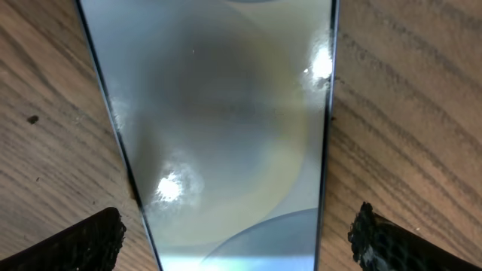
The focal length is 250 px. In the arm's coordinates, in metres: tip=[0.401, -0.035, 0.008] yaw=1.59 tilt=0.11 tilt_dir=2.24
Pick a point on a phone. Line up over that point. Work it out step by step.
Phone: at (215, 67)
Going straight down, the gripper lands at: (237, 207)
Gap right in the picture ≈ -0.008 m
Gap up in the picture ≈ 0.057 m
Picture right, in the arm's axes = (cos(yaw), sin(yaw)) = (cos(1.59), sin(1.59)) = (-0.019, 1.000)
Picture up, in the arm's axes = (-sin(yaw), cos(yaw)) = (-1.000, -0.019)
Move = gap right * picture right + gap up * picture up = -0.008 * (-0.019, 1.000) + 0.057 * (-1.000, -0.019) = (-0.057, -0.009) m
New position = tip + move = (0.401, -0.035) + (-0.057, -0.009) = (0.344, -0.044) m
Distance to move = sqrt((-0.057)^2 + (-0.009)^2) = 0.058 m
Lined up already (within 0.02 m)? 0.058 >= 0.02, so no
